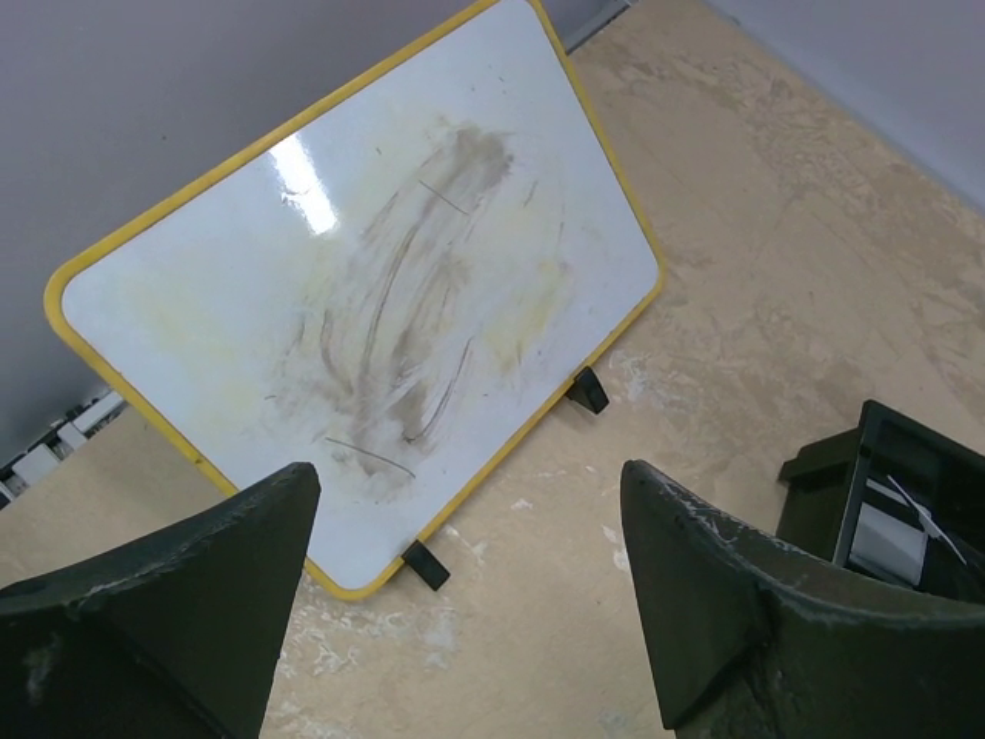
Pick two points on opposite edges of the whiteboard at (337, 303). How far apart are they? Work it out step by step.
True size: about 29.1 cm
Endpoints: (194, 455), (563, 66)
Size in the image = sqrt((563 - 194)^2 + (455 - 66)^2) = 536 px
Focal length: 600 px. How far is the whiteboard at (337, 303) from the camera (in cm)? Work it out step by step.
Depth = focal length * true size / size in the image = 600 * 29.1 / 536 = 32.6 cm
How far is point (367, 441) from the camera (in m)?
0.311
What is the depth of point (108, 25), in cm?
27.0
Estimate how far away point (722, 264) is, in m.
0.459
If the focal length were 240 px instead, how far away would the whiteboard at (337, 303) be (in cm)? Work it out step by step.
Depth = focal length * true size / size in the image = 240 * 29.1 / 536 = 13.0 cm
